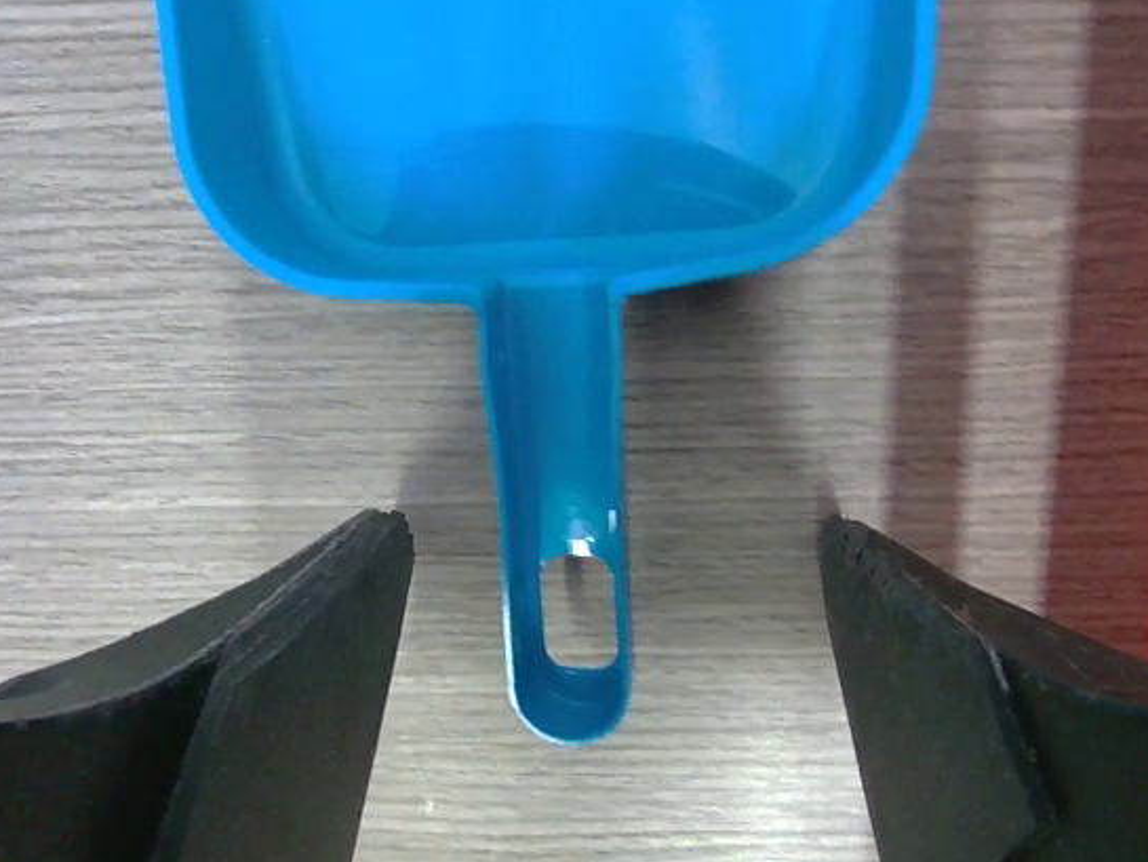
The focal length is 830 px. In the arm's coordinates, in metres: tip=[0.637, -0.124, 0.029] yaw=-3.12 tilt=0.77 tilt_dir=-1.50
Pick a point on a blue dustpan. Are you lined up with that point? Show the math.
Blue dustpan: at (531, 125)
Going straight down, the gripper lands at: (615, 535)
Offset right in the picture ~ -0.014 m
Offset up in the picture ~ 0.072 m
Picture right, in the arm's axes = (cos(yaw), sin(yaw)) = (cos(-3.12), sin(-3.12)) = (-1.000, -0.022)
Picture up, in the arm's axes = (-sin(yaw), cos(yaw)) = (0.022, -1.000)
Move = offset right * picture right + offset up * picture up = -0.014 * (-1.000, -0.022) + 0.072 * (0.022, -1.000) = (0.016, -0.072) m
Goal = tip + move = (0.637, -0.124) + (0.016, -0.072) = (0.653, -0.196) m
Distance to move = sqrt(0.016**2 + (-0.072)**2) = 0.074 m
Lined up (within 0.02 m)? 0.074 >= 0.02, so no
